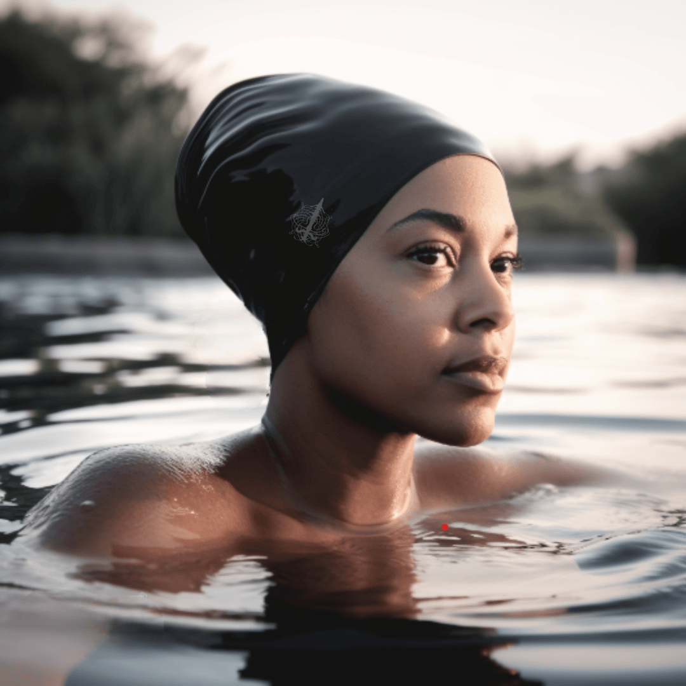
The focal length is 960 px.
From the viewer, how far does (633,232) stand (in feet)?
90.6

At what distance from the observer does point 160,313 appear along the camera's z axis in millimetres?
9273

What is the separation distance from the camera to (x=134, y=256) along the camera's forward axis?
51.0ft

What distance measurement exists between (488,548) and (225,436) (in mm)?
759

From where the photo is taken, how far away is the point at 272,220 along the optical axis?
242 centimetres

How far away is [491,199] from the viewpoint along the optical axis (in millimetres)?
2266

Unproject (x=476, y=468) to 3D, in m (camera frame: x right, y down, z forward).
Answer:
(0.43, 0.41, 3.10)

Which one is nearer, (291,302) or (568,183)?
(291,302)

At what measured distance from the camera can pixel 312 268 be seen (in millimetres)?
2334

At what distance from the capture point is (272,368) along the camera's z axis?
2.56 meters

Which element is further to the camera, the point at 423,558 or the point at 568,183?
the point at 568,183

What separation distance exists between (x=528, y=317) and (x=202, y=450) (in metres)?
7.52

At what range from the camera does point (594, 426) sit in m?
4.43

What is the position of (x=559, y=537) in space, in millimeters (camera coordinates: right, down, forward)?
(592, 530, 2609)

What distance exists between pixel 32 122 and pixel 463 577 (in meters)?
17.9

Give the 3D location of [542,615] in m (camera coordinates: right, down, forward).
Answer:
(0.40, 0.54, 1.91)

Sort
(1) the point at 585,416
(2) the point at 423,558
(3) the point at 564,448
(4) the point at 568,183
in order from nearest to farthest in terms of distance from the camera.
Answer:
(2) the point at 423,558, (3) the point at 564,448, (1) the point at 585,416, (4) the point at 568,183

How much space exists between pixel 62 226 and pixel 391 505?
15.9 m

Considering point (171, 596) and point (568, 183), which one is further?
point (568, 183)

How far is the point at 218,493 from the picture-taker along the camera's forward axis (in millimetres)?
2289

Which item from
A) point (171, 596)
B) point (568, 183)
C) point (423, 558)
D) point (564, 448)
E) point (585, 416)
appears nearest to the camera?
point (171, 596)

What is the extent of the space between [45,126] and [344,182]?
56.9 feet

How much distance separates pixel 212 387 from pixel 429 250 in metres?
3.26
